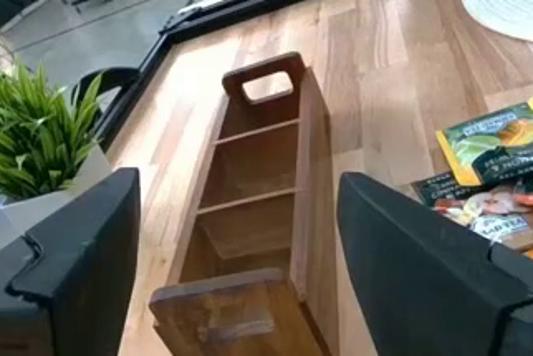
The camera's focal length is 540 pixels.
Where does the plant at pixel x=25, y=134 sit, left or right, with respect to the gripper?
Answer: Should be left.
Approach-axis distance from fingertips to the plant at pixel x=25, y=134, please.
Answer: Estimated 26.0 cm.
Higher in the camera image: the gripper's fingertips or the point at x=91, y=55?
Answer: In the camera image, the point at x=91, y=55 appears higher than the gripper's fingertips.
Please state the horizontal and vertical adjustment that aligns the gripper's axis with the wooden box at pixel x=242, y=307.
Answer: Shift 0.9 cm to the right and 11.8 cm down.
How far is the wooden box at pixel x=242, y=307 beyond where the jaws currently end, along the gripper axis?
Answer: It's 10.6 cm.
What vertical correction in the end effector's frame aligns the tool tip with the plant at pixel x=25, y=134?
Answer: The up/down offset of the plant at pixel x=25, y=134 from the tool axis, in the tool frame, is 9.6 cm down.
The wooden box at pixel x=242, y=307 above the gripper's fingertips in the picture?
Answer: No.
